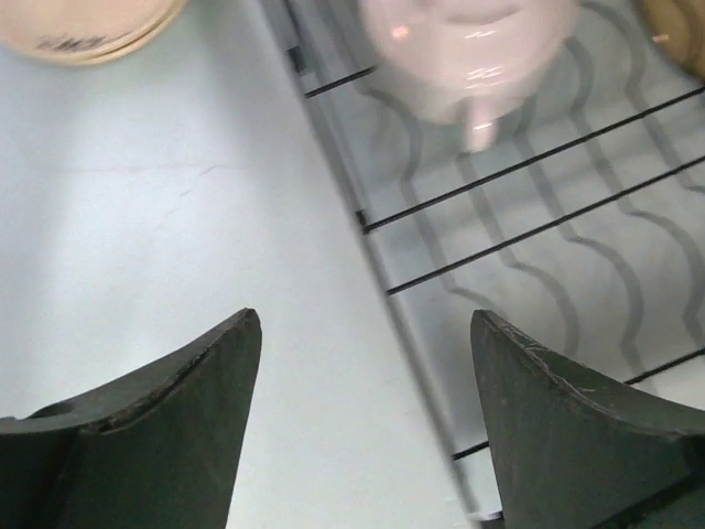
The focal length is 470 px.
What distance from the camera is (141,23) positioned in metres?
0.310

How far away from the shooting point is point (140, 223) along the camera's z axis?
0.300m

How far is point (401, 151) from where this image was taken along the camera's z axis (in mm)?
267

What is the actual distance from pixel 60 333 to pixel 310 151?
7.43 inches

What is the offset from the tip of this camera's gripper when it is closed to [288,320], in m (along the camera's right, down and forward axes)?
(-0.040, 0.015, 0.129)

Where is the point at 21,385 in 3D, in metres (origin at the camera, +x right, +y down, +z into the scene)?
(-0.199, 0.072, 0.288)

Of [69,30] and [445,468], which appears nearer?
[445,468]

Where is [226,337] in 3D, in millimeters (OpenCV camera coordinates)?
(-32, 18, 120)

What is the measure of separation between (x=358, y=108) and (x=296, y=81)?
0.194 ft

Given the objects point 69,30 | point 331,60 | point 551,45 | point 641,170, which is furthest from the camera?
point 69,30

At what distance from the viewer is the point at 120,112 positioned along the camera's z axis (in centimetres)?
31.6

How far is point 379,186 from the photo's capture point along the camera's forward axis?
264 millimetres

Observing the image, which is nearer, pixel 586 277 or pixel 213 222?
pixel 586 277

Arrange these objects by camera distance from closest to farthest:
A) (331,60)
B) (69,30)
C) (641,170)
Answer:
(641,170)
(331,60)
(69,30)

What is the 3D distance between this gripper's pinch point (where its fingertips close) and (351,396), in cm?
13.0

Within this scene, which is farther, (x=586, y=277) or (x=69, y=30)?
(x=69, y=30)

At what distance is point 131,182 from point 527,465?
29.0cm

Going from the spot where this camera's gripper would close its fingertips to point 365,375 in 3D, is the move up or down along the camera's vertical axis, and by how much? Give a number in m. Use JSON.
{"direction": "down", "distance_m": 0.045}

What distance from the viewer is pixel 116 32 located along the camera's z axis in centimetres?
31.1

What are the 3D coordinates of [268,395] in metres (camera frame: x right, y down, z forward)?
(-0.048, 0.075, 0.272)

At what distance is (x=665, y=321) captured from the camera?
236mm

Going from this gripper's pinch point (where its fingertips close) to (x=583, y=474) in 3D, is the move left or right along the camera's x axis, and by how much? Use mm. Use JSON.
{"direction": "right", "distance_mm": 33}

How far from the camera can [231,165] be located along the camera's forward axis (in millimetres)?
301

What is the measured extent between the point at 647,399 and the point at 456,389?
168 mm

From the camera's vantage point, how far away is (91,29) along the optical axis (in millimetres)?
313

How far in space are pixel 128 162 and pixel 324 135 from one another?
0.439 feet

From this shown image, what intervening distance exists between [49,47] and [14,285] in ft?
0.504
